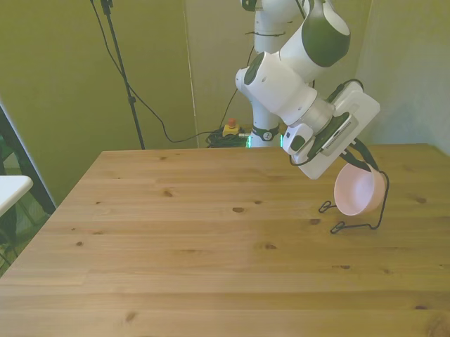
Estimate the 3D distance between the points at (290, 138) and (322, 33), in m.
0.20
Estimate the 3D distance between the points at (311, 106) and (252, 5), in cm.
47.9
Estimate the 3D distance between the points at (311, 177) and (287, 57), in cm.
24.6
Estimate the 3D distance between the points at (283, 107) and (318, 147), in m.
0.12
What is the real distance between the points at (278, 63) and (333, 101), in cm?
13.7
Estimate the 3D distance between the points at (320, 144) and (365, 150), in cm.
9.7
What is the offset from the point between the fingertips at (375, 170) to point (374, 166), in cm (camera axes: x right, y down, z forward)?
-1.1, -0.7, -1.4
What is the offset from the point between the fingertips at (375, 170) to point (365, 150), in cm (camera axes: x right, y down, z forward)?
-3.5, -4.1, -2.5
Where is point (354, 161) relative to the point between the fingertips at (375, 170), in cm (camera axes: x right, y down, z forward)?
-5.4, -1.9, -1.8
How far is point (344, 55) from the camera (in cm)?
51.4
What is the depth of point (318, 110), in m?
0.52
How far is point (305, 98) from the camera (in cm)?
51.8
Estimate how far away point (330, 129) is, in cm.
55.9
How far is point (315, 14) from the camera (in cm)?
49.7
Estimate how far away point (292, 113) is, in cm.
52.9
